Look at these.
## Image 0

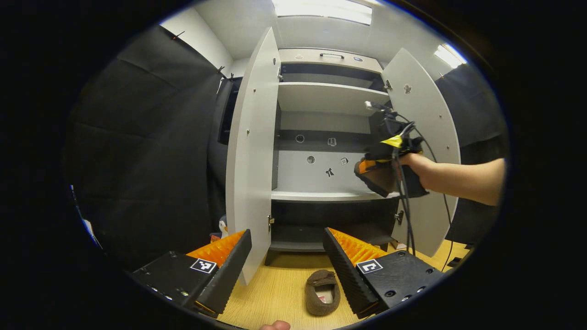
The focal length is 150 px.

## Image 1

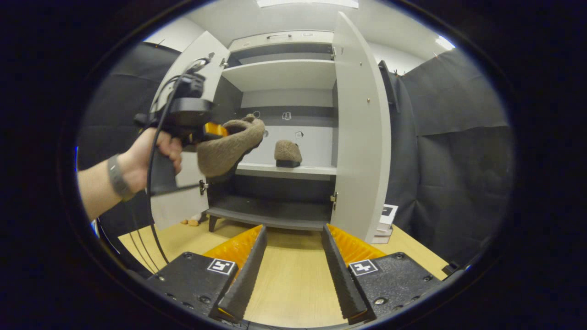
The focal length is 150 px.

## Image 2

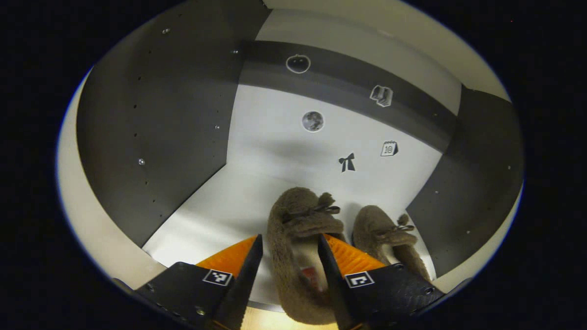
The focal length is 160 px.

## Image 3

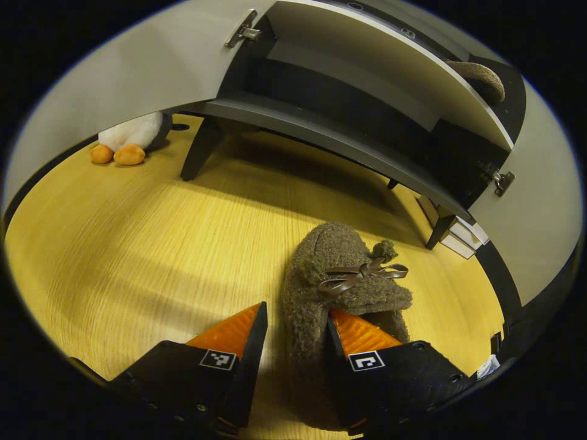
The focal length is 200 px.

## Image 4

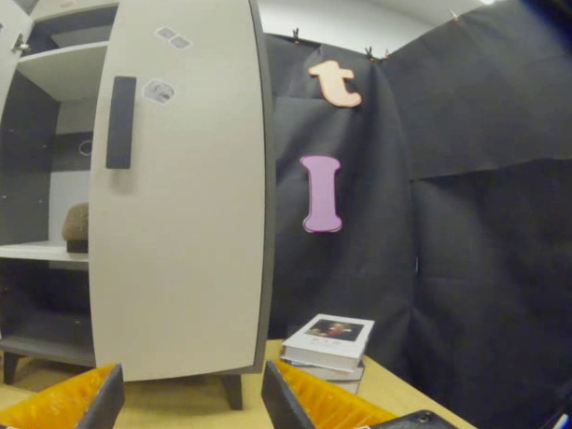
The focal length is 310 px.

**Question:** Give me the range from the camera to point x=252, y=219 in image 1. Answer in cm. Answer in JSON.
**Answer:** {"result_cm": 45.1}

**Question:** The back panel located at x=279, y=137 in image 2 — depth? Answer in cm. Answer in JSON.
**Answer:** {"result_cm": 32.2}

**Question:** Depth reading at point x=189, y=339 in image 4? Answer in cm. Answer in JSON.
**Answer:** {"result_cm": 41.8}

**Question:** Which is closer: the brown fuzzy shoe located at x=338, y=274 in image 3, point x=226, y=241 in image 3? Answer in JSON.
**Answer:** {"result": "brown fuzzy shoe located at x=338, y=274 in image 3"}

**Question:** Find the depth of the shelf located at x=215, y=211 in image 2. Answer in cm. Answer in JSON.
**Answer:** {"result_cm": 21.7}

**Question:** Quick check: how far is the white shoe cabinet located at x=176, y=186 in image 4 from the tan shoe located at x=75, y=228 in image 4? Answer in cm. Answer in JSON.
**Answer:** {"result_cm": 17.4}

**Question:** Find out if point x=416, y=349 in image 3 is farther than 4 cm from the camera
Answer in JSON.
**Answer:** {"result": true}

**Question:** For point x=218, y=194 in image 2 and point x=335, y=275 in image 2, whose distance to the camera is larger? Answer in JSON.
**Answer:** {"result": "point x=218, y=194 in image 2"}

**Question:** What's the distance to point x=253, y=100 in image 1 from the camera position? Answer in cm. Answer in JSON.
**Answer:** {"result_cm": 69.3}

